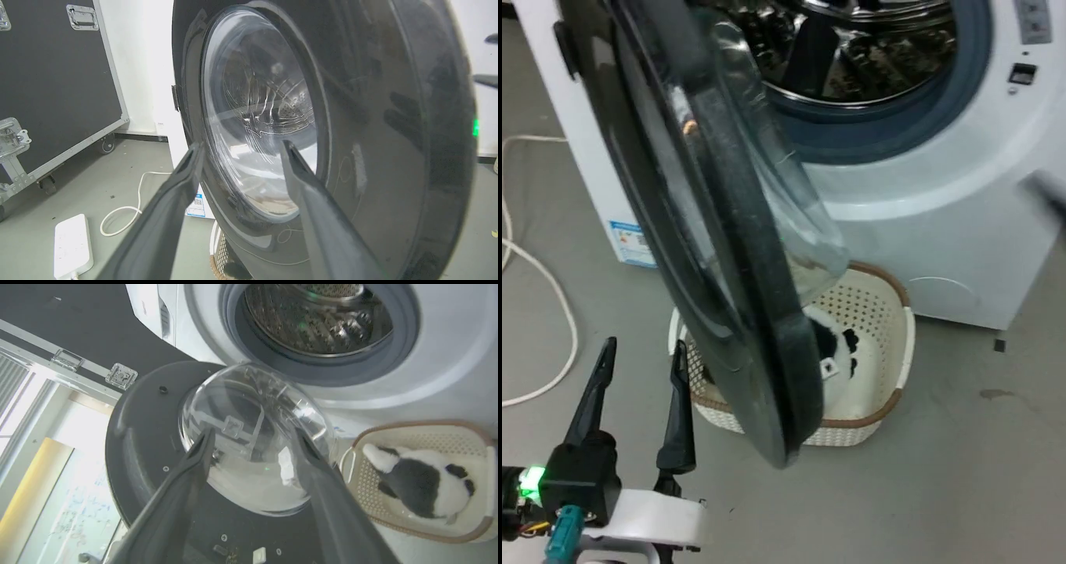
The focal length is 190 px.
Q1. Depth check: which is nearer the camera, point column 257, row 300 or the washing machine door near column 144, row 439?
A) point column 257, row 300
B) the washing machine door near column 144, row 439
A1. B)

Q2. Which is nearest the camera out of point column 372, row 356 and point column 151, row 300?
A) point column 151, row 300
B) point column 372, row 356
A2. B)

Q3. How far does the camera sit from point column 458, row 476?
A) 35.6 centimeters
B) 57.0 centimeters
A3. A)

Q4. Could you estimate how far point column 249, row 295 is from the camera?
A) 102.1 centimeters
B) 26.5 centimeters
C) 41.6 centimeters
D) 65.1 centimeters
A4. C)

